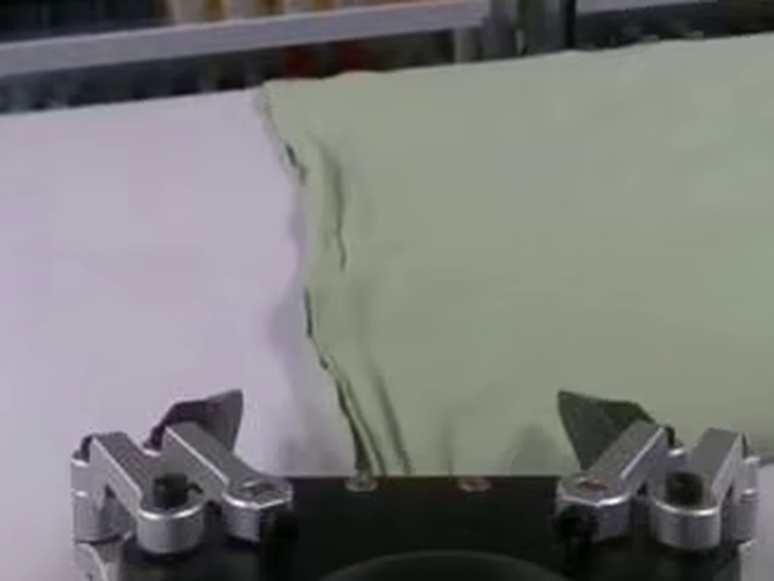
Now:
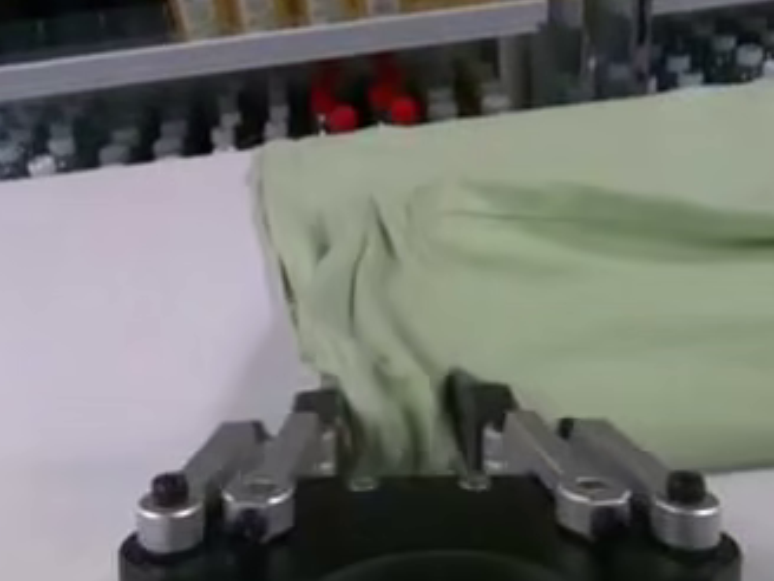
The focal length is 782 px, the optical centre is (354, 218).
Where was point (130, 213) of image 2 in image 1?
[151, 125]
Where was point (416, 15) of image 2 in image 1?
[377, 7]
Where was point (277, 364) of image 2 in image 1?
[262, 204]
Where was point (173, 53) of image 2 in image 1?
[162, 35]
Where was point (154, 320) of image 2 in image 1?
[176, 183]
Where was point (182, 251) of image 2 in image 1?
[192, 146]
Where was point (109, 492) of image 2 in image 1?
[156, 262]
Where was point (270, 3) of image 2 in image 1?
out of view
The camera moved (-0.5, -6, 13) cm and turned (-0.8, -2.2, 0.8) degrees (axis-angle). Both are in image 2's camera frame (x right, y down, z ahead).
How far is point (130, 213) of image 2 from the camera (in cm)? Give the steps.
Same point in image 1: (151, 125)
Lens distortion: small
Without the rotation = (151, 125) rotated by (0.8, 2.2, -0.8) degrees = (181, 117)
Disparity in y = 117 - 213 = -96 px
Pixels from centre = 117 - 218 = -101 px
Depth = (focal length · move down - pixels from centre · move ahead) / disparity = (782 · (-6) - (-101) · 13) / (-96) = (-4692 - (-1313)) / (-96) = -3379 / (-96) = 35.2 cm
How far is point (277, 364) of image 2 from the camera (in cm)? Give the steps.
Same point in image 1: (262, 204)
Lens distortion: small
Without the rotation = (262, 204) rotated by (0.8, 2.2, -0.8) degrees = (292, 194)
Disparity in y = 194 - 364 = -170 px
Pixels from centre = 194 - 218 = -24 px
Depth = (focal length · move down - pixels from centre · move ahead) / disparity = (782 · (-6) - (-24) · 13) / (-170) = (-4692 - (-312)) / (-170) = -4380 / (-170) = 25.8 cm
